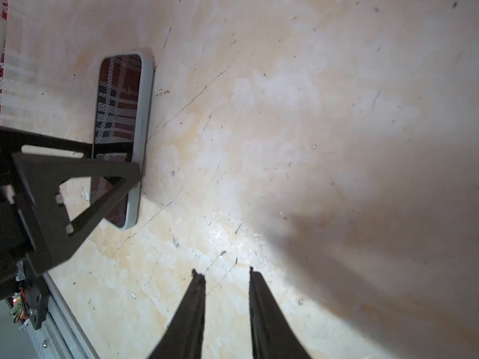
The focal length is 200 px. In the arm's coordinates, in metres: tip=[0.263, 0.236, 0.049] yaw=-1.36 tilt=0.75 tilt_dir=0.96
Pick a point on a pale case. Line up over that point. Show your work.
Pale case: pixel (142, 118)
Where the gripper would land: (256, 263)
Offset right in the picture ≈ -0.101 m
Offset up in the picture ≈ 0.101 m
Picture right, in the arm's axes = (cos(yaw), sin(yaw)) = (cos(-1.36), sin(-1.36)) = (0.209, -0.978)
Picture up, in the arm's axes = (-sin(yaw), cos(yaw)) = (0.978, 0.209)
Move = offset right · picture right + offset up · picture up = -0.101 · (0.209, -0.978) + 0.101 · (0.978, 0.209) = (0.078, 0.120) m
New position = tip + move = (0.263, 0.236) + (0.078, 0.120) = (0.341, 0.356) m
Distance to move = √(0.078² + 0.120²) = 0.143 m
Already lined up (within 0.02 m)? 0.143 ≥ 0.02, so no
